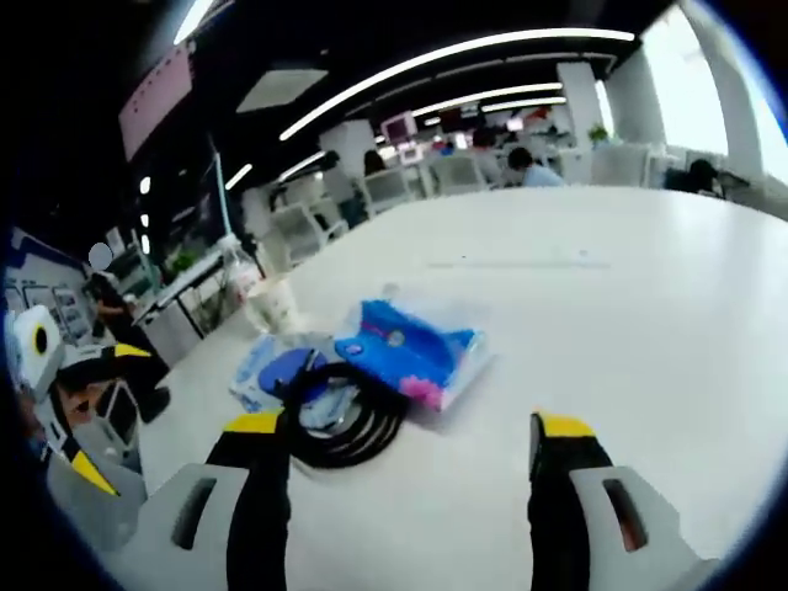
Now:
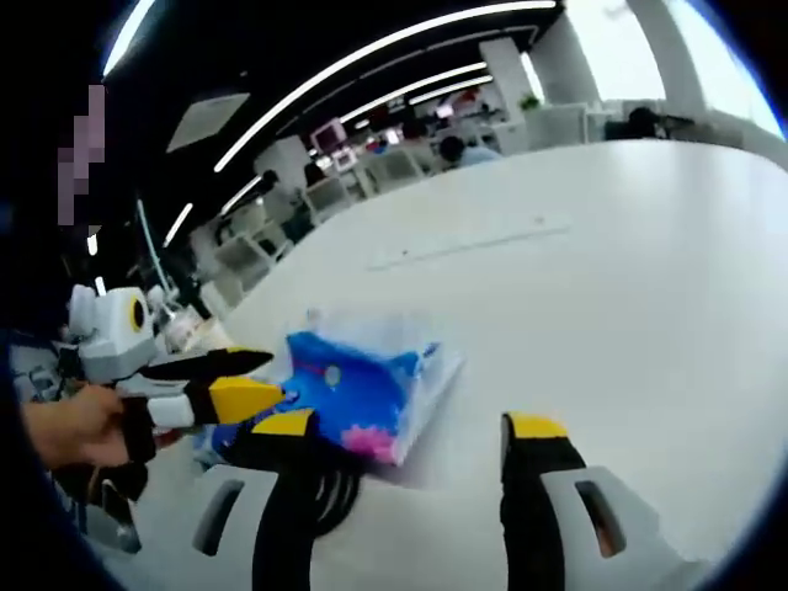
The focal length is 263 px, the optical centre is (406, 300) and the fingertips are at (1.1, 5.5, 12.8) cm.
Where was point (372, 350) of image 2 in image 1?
[434, 324]
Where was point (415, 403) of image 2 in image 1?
[463, 368]
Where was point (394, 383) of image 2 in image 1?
[447, 351]
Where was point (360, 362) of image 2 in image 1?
[422, 331]
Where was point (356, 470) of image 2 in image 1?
[400, 414]
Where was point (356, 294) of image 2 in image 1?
[417, 282]
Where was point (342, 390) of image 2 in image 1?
[403, 350]
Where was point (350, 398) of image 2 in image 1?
[408, 357]
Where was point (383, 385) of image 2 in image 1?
[438, 352]
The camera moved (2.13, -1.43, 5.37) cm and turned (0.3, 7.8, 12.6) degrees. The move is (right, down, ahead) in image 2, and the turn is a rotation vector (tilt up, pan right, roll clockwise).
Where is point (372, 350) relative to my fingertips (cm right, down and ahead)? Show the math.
Same point in image 1: (434, 324)
Lens distortion: small
Corrected for the turn = (434, 324) rotated by (-0.3, -7.8, -12.6) degrees = (403, 322)
Disparity in x = 403 − 372 = 31 px
Pixels from centre = 403 − 406 = -3 px
Depth = (focal length × move right − pixels from centre × move ahead) / disparity = (263 × 2.13 − (-3) × 5.37) / 31 = (560.19 − (-16.11)) / 31 = 576.3 / 31 = 18.6 cm
Right of the camera = (x − centre x) × depth / focal length = (372 − 406) × 18.6 / 263 = -2.4 cm
Down from the camera = (y − centre y) × depth / focal length = (350 − 300) × 18.6 / 263 = 3.5 cm
Offset = (right, down, depth) − fingertips = (-2.4, 3.5, 18.6) − (1.1, 5.5, 12.8) = (-3.5, -2.0, 5.8) cm
Is that point where the fingertips would close? no
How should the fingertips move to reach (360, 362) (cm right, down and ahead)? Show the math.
Same point in image 1: (422, 331)
Lens distortion: too large to triangulate
Depth by eye ≈ 17.7 cm
Right of the camera ≈ -3.2 cm
Down from the camera ≈ 4.4 cm
Offset = (right, down, depth) − fingertips = (-3.2, 4.4, 17.7) − (1.1, 5.5, 12.8) = (-4.3, -1.1, 4.9) cm
Is that point where the fingertips would close? no
